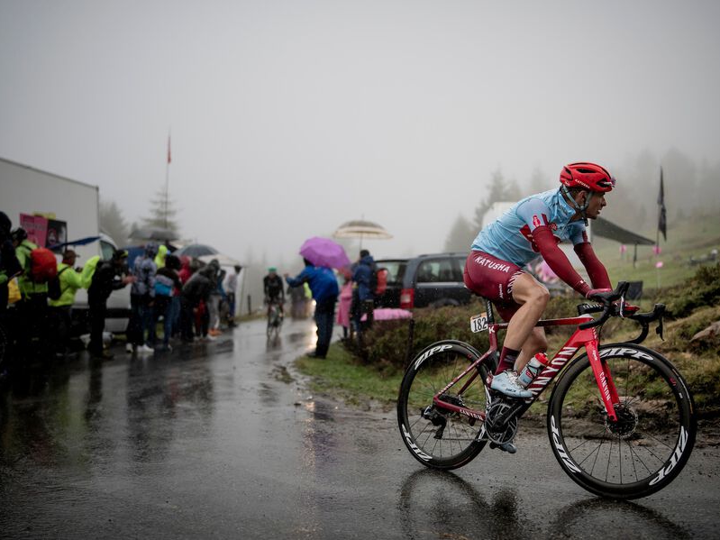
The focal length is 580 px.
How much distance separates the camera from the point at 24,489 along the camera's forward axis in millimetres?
3720

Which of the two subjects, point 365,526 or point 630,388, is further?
point 630,388

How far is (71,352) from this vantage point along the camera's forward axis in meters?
12.0

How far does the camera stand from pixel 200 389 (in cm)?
781

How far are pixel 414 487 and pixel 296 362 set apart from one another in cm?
702

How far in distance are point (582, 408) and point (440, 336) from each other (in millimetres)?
3750

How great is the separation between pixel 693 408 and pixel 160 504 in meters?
3.04

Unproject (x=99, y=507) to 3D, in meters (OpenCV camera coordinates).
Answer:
(-1.48, 1.35, 3.39)

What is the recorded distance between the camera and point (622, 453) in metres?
3.70

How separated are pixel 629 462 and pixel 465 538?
4.83 feet

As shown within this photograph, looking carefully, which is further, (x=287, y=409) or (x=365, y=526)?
(x=287, y=409)

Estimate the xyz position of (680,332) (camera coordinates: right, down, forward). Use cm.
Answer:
(364, 71, 639)

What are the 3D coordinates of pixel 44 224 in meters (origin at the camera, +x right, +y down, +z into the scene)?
(-6.69, -0.98, 12.73)

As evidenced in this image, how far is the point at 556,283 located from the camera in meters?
15.4

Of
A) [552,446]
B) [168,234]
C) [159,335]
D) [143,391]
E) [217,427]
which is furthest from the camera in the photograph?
[168,234]

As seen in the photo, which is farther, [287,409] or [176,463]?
[287,409]

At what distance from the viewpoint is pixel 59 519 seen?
126 inches

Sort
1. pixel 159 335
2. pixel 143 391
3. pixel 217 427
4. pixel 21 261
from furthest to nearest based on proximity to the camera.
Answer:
pixel 159 335, pixel 21 261, pixel 143 391, pixel 217 427

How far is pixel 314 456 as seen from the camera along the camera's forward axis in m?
4.46

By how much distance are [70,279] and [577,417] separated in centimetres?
946

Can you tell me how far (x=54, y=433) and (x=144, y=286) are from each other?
289 inches

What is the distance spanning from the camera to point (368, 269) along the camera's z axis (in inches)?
497

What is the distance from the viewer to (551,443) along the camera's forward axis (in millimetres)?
3538
